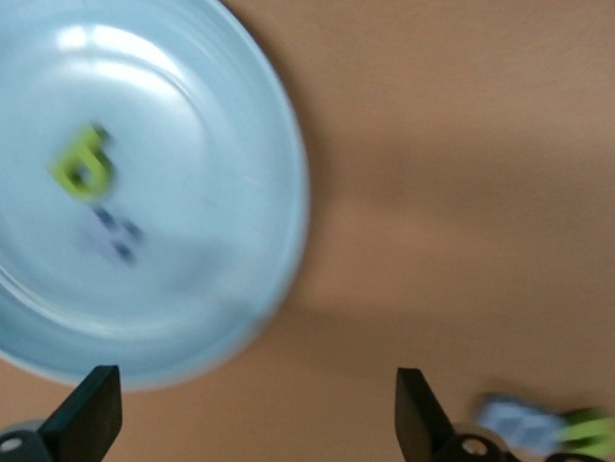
> Compare pixel column 454, row 396 with pixel column 318, row 136: which one is closer to the camera? Use a full sentence.
Looking at pixel column 454, row 396 and pixel column 318, row 136, the camera sits closer to pixel column 318, row 136.
> How distant is pixel column 363, row 300 from the green letter at column 82, row 161? Use a full sentence.
The segment joining the green letter at column 82, row 161 and pixel column 363, row 300 has a length of 14.8 cm.
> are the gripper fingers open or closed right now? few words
open, fingers spread apart
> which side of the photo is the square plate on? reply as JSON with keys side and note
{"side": "left", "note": "the plate is round, not square"}
> Could you estimate how far the green letter at column 82, row 161 is from the camera? Use a full sentence.
From the look of it, the green letter at column 82, row 161 is 20.6 cm from the camera.
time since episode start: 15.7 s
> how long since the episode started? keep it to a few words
15.7 s
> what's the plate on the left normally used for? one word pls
Serving
